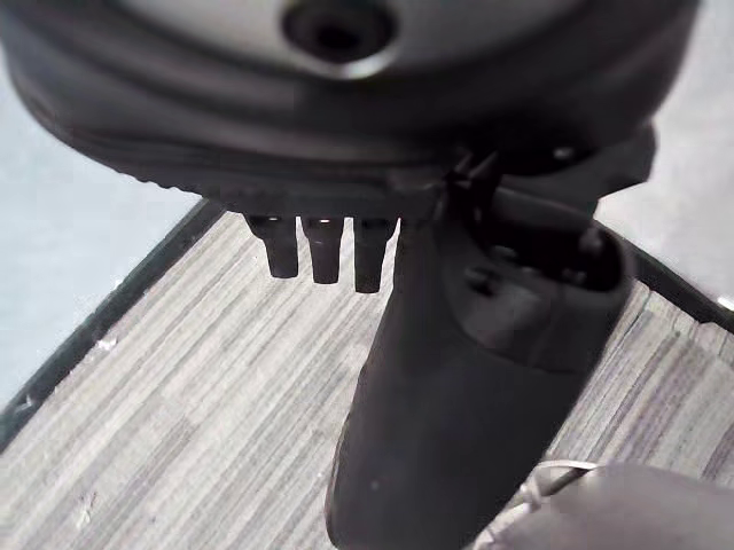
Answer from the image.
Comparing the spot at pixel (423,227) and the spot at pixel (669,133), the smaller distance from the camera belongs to the spot at pixel (423,227).
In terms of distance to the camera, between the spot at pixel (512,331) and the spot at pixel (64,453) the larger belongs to the spot at pixel (64,453).
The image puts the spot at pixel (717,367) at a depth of 60.0 centimetres.
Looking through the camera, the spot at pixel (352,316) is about 67.5 centimetres away.
